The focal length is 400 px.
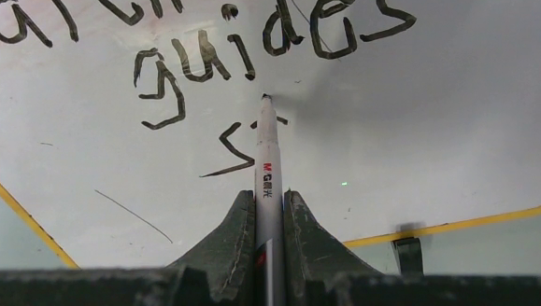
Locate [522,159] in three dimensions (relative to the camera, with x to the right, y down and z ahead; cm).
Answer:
(12.5, 0.3, 19.7)

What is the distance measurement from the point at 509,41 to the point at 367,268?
128 millimetres

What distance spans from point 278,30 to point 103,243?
16.5cm

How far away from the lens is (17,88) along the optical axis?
17.0cm

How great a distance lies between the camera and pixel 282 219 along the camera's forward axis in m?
0.123

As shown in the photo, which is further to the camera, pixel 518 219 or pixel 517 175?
pixel 518 219

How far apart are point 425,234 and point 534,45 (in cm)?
12.9

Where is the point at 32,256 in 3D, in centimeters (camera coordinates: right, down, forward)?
(-18.0, 7.8, 30.2)

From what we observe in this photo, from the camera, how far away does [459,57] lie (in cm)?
16.2

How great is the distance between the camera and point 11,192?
8.21 inches

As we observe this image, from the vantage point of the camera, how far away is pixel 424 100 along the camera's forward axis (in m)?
0.175

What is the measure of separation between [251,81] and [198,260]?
10.2 cm

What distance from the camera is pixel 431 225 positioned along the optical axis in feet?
0.751

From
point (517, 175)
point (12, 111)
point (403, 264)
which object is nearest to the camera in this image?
point (12, 111)

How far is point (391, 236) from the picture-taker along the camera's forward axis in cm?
23.5

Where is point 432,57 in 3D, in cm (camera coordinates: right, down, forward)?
(6.6, -3.9, 16.2)

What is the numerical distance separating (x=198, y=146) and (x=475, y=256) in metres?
0.178

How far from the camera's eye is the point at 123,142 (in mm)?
189

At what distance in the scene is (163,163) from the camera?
198mm

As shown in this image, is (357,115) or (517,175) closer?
(357,115)

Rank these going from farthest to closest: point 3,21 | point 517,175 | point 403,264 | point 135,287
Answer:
point 403,264 > point 517,175 > point 3,21 > point 135,287

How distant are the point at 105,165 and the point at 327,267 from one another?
152mm

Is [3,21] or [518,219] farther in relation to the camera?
[518,219]
